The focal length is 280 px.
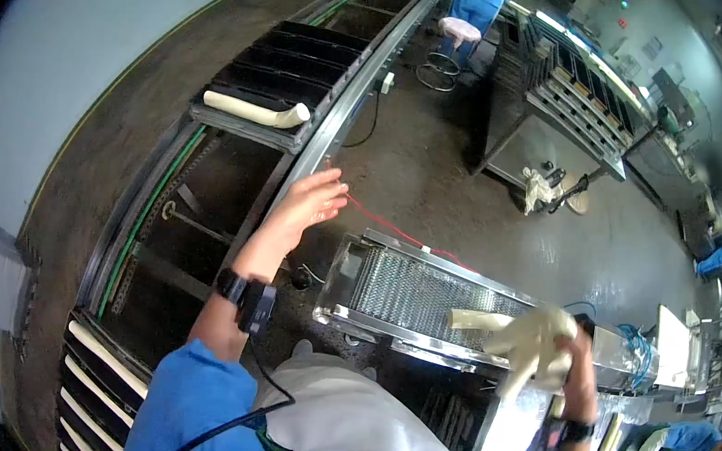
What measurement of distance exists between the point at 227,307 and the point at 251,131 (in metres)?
0.530

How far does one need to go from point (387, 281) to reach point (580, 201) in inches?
97.24

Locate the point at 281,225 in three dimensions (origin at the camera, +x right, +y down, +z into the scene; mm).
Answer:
(-101, 0, 349)

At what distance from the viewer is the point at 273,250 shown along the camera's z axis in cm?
35.4

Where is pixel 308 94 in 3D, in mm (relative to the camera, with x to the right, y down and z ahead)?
(-153, -380, 748)

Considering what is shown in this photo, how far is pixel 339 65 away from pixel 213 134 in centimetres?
51.5

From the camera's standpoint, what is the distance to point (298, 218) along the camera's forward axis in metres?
0.369

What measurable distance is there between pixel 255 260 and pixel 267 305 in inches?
2.49

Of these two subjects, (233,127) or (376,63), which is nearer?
(233,127)

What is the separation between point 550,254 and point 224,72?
2.332 m

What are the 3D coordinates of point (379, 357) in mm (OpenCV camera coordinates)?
(92, 701, 1388)

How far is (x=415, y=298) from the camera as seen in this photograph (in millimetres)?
668

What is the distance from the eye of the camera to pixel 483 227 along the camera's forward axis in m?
1.826

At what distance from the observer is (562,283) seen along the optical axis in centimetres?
180.6

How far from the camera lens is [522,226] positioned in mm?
1849

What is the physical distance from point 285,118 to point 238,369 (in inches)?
24.43

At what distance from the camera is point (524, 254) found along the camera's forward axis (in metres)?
1.817

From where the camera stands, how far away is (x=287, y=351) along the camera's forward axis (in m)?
1.237

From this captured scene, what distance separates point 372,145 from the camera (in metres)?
1.855
